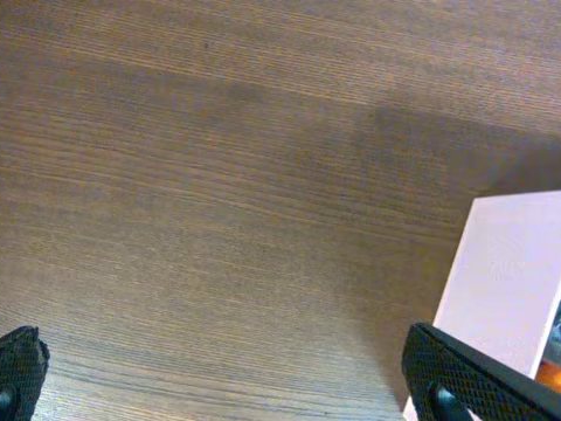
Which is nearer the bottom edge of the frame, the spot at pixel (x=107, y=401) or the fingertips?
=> the spot at pixel (x=107, y=401)
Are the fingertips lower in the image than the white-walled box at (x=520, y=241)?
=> yes
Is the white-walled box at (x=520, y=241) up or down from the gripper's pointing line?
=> down
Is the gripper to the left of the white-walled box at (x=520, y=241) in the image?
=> yes
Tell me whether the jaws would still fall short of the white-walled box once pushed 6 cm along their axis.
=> yes
